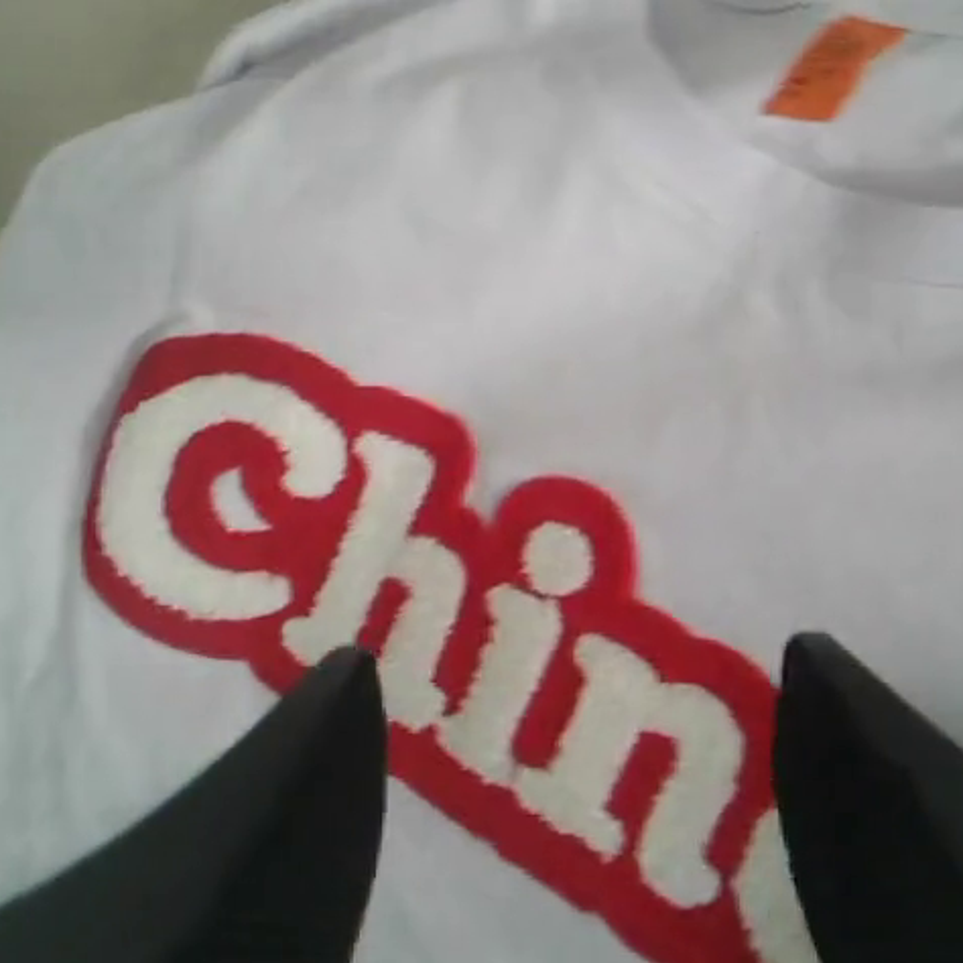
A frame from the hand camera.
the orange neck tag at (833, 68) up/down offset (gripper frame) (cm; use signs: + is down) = -7.4
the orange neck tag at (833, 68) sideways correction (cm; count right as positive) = 5.8
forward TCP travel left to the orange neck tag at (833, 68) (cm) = 13.7
